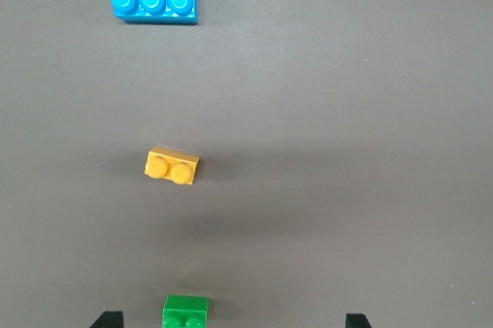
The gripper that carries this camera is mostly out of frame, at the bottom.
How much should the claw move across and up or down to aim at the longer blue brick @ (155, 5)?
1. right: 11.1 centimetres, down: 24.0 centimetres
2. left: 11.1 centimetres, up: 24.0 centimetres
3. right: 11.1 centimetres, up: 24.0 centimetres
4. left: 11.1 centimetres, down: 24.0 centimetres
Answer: 2.
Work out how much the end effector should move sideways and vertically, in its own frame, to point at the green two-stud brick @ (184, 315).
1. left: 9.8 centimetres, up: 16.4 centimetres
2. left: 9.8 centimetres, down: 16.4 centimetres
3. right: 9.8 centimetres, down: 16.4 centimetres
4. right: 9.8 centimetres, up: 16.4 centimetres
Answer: 2.
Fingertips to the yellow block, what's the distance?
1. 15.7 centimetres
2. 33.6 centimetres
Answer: 2.
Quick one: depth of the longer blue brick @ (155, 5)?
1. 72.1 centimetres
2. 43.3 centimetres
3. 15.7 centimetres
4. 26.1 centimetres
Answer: 2.
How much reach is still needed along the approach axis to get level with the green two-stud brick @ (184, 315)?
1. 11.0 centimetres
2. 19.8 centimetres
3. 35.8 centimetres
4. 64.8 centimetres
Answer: 3.
